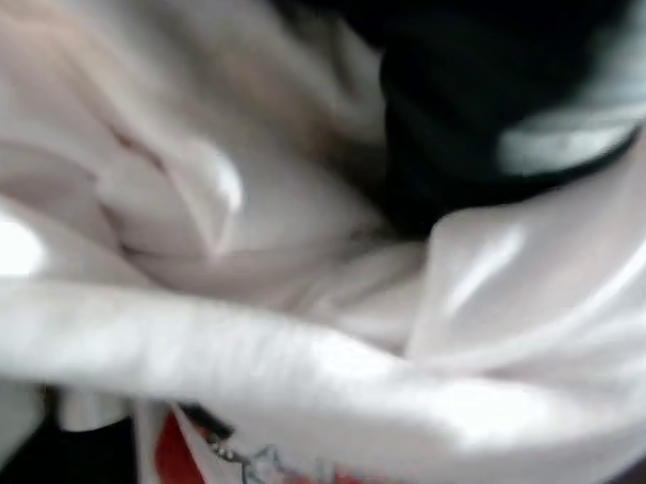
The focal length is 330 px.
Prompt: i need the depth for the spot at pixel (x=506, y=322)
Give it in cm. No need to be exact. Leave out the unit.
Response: 6

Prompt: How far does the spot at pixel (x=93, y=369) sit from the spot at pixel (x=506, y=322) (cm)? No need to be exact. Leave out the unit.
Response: 8

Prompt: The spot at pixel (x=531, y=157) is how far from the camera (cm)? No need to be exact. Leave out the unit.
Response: 7

